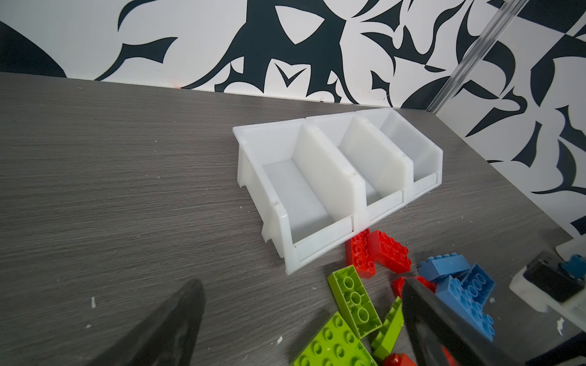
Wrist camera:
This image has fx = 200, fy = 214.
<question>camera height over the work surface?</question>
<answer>25.5 centimetres.</answer>
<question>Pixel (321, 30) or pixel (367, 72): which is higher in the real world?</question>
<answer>Pixel (321, 30).</answer>
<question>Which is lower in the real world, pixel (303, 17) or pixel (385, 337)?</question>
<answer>Pixel (385, 337).</answer>
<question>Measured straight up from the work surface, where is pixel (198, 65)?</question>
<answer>3.7 centimetres.</answer>
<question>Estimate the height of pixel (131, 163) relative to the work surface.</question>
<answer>0.0 centimetres.</answer>
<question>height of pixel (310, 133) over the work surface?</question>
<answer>8.0 centimetres.</answer>
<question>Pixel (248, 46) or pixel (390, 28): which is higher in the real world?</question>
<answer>Pixel (390, 28).</answer>
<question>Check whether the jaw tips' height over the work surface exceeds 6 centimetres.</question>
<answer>Yes.</answer>
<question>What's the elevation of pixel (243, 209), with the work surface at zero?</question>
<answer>0.0 centimetres.</answer>
